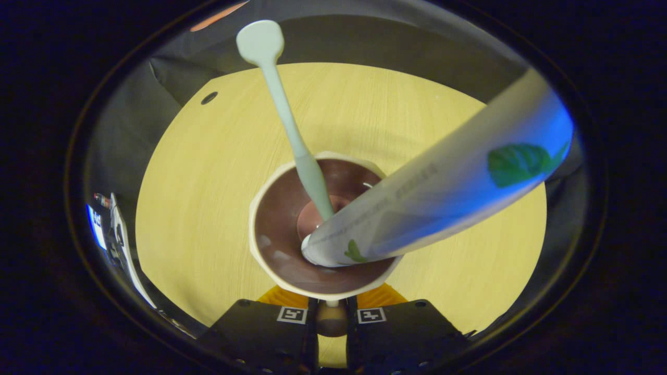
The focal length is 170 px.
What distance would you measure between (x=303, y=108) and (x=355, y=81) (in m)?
0.123

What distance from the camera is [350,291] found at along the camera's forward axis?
67 mm

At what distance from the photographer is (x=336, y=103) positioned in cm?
23.4

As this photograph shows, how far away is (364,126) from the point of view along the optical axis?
221 mm

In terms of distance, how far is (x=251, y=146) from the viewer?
217mm

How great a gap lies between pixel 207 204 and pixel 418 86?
17.84 inches

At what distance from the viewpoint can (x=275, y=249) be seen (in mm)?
84

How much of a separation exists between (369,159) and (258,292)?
0.251m

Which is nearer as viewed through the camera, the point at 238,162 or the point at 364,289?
the point at 364,289

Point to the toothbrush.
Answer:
[284,109]

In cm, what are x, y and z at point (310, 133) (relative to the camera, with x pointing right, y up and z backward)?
(-3.4, 9.3, -22.0)

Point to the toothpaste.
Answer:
[448, 182]

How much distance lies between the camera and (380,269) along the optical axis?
71 mm

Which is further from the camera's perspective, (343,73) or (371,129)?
(343,73)

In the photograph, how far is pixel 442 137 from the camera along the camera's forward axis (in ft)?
0.702

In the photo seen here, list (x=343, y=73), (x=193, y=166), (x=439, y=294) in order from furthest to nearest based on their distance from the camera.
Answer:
(x=343, y=73)
(x=193, y=166)
(x=439, y=294)

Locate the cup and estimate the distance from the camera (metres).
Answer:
[271, 260], 0.074 metres

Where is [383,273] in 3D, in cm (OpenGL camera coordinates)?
(2.3, -4.3, -6.6)

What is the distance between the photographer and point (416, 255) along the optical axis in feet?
0.578

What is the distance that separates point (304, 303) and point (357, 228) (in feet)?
0.221
